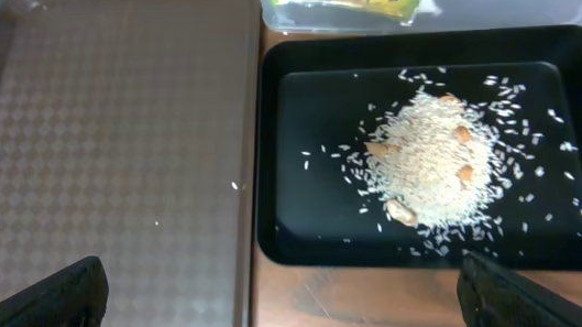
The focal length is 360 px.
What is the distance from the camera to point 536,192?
11.69 inches

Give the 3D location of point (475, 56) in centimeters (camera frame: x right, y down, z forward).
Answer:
(16.1, -9.4, 31.6)

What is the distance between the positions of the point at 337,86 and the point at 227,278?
19.7 cm

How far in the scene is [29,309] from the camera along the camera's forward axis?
0.217ft

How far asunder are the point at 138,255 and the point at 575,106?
15.57 inches

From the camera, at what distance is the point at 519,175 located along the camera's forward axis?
301 mm

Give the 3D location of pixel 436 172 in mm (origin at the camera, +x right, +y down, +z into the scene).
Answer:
(120, 7, 302)

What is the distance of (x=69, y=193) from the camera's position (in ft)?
1.098

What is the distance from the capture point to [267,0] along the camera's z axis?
33.1cm

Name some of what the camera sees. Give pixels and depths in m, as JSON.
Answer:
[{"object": "black tray", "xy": [278, 157], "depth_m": 0.323}, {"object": "rice scraps", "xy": [435, 163], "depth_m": 0.303}]

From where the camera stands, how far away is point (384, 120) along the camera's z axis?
0.321m

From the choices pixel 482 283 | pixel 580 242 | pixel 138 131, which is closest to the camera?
pixel 482 283

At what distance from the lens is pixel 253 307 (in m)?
0.298

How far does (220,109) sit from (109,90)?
123 mm

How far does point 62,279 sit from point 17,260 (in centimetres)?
32.8

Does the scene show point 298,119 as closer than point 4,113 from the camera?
Yes

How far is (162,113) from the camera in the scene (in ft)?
1.135

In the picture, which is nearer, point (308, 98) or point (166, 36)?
point (308, 98)
